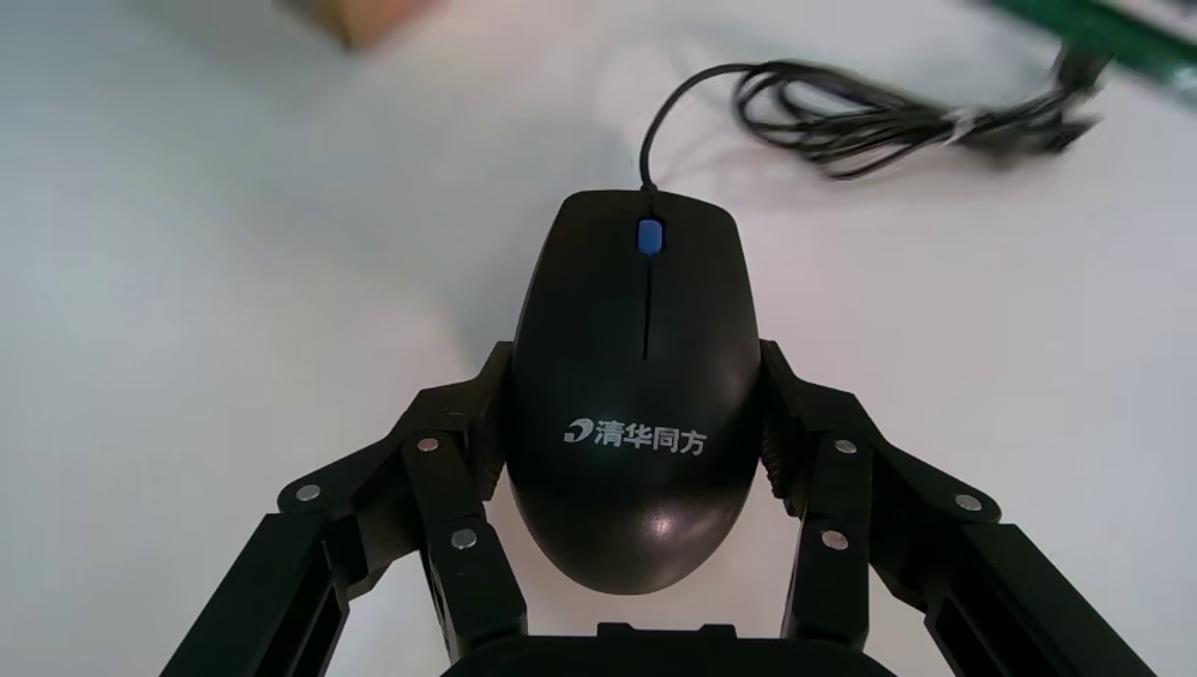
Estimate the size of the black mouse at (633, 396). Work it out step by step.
True size ≈ 9.7 cm
Endpoints: (633, 191), (633, 593)
Apparent size = 593 - 191 = 402 px
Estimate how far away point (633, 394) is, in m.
0.126
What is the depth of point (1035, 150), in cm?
25.2
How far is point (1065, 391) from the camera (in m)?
0.214
